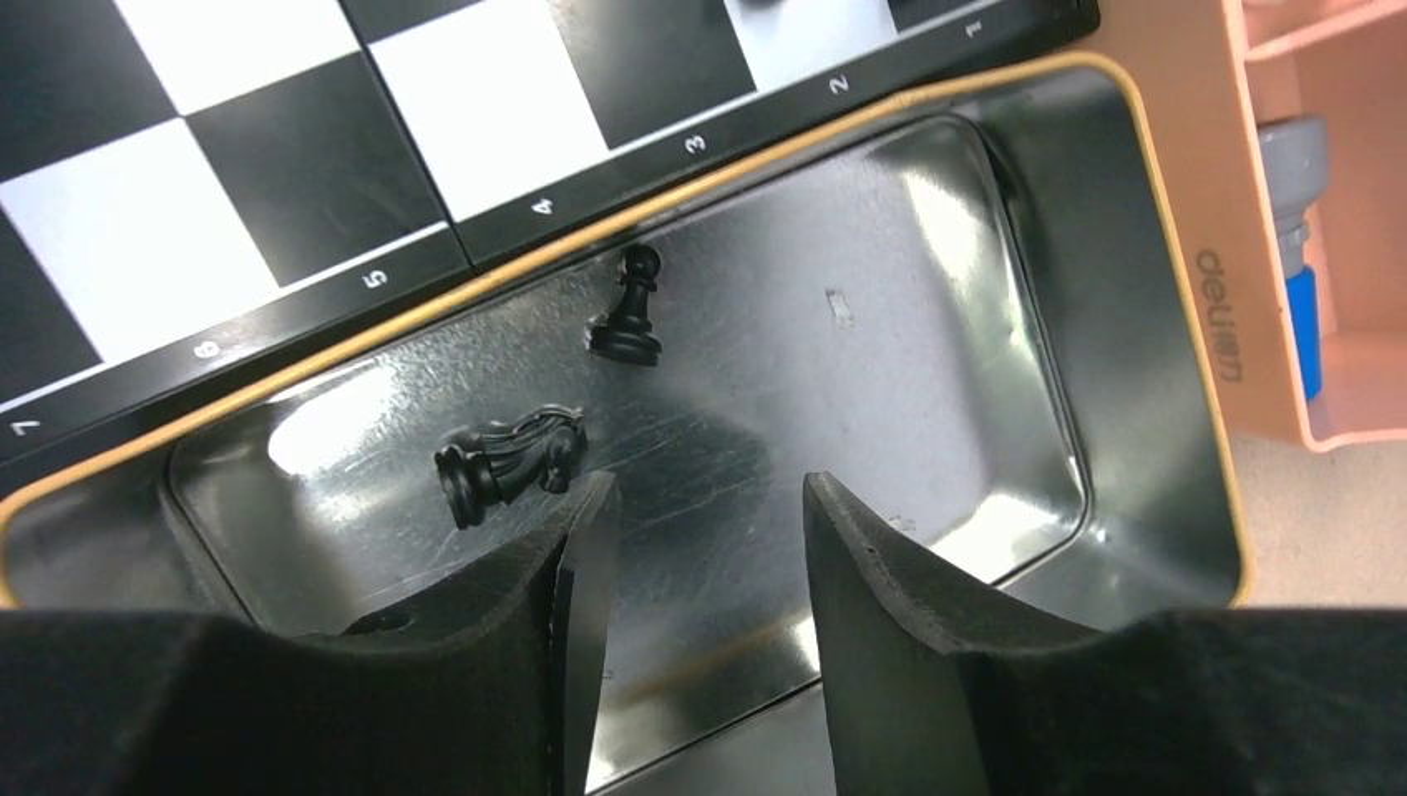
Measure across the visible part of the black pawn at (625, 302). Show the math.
True size: about 2.3 cm
Opposite edges: (625, 254), (625, 362)
Size in pixels = 362 - 254 = 108 px
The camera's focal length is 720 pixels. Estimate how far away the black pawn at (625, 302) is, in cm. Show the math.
Depth = focal length * true size / size in pixels = 720 * 2.3 / 108 = 15.3 cm
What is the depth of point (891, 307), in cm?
16.6
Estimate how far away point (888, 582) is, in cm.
8.7
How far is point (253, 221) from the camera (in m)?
0.12
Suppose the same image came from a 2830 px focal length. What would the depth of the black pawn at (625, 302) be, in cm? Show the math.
Depth = focal length * true size / size in pixels = 2830 * 2.3 / 108 = 60.3 cm
